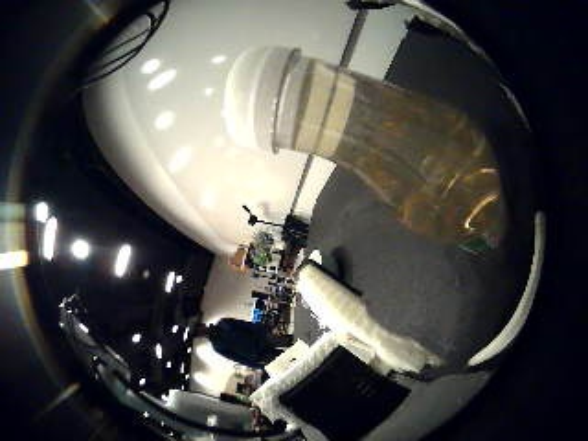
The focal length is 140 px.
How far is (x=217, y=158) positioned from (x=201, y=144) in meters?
0.16

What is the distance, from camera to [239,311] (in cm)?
518.0

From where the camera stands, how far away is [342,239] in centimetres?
42.3

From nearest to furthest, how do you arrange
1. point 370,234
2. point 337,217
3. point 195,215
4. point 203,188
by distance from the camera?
point 370,234 → point 337,217 → point 203,188 → point 195,215

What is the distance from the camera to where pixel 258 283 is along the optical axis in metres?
5.81

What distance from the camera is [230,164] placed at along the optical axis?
918mm

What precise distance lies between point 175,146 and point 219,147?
0.46 meters

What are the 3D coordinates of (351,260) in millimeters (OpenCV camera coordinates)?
(154, 110, 335)

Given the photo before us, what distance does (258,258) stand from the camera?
5.478ft

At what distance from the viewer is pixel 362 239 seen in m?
0.31

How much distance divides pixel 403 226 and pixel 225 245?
402.9cm

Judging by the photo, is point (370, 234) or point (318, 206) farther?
point (318, 206)

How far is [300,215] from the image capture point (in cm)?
132.6

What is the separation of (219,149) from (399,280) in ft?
3.48

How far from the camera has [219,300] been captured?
532.0cm

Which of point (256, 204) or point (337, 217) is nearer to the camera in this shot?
point (337, 217)

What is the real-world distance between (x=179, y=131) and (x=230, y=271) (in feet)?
21.27

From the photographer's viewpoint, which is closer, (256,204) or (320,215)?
(320,215)

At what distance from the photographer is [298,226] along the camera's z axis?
4.453ft

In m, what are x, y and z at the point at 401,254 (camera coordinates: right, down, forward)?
(0.178, 0.061, 0.186)

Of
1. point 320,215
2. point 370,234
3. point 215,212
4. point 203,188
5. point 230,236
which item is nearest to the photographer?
point 370,234

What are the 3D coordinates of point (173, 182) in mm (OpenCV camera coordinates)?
(-1410, -409, 1326)

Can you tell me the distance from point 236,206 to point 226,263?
5.78 m
